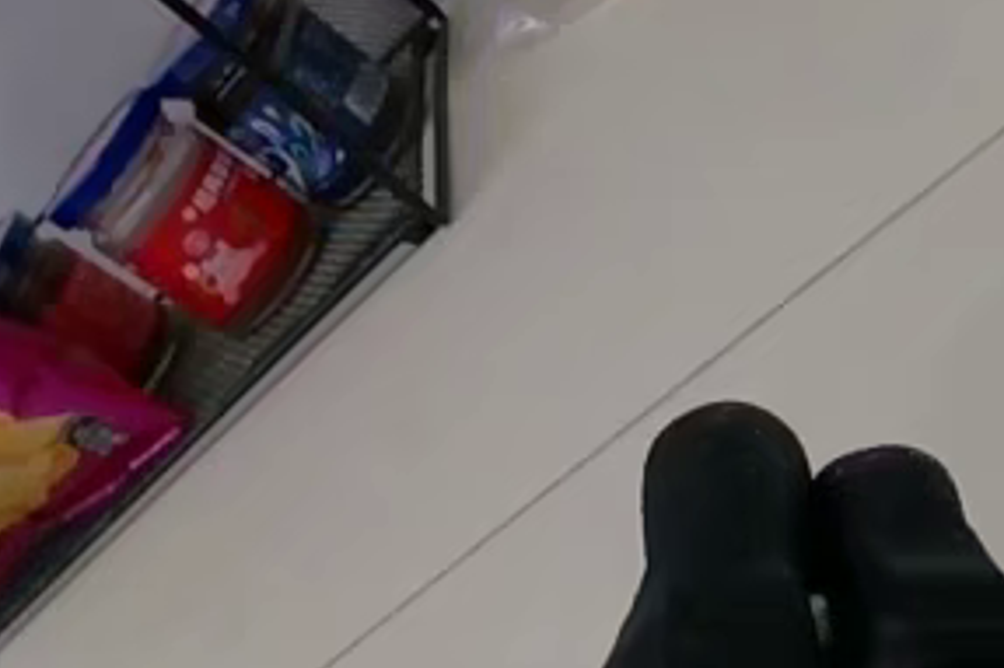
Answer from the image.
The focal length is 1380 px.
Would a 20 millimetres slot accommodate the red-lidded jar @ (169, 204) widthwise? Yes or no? no
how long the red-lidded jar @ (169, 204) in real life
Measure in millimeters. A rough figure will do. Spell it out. seventy-seven millimetres
